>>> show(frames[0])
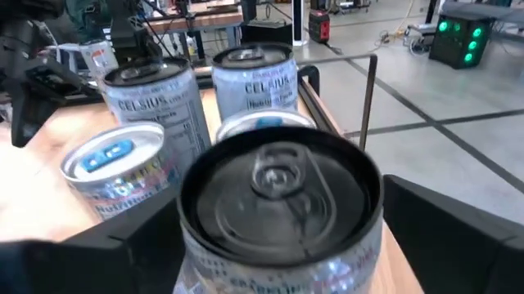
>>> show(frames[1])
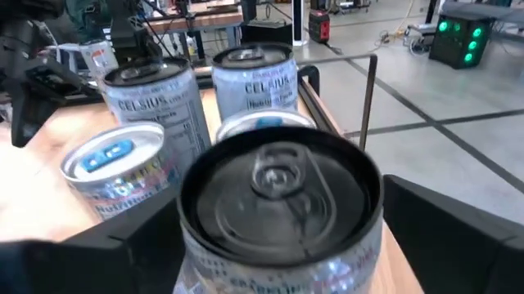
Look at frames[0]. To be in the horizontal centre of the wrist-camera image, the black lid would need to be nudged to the right.
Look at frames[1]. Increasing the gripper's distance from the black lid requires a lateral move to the right.
